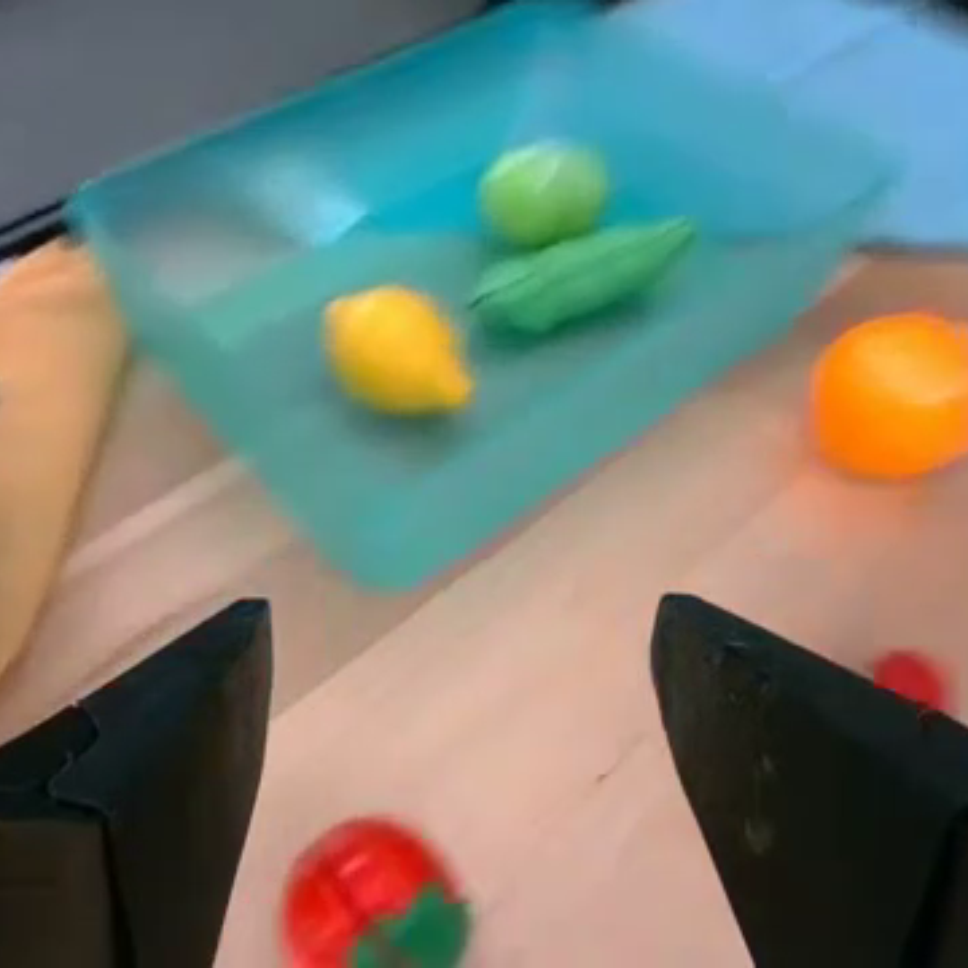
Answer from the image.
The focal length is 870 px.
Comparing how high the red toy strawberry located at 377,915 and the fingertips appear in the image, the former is lower.
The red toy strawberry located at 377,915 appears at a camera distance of 19.3 cm.
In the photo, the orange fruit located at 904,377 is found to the right of the gripper.
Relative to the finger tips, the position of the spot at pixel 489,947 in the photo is lower.
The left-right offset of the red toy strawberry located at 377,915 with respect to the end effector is 0.8 cm left.
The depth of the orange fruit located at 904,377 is 28.8 cm.
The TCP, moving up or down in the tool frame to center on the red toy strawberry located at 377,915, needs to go 9.9 cm down.
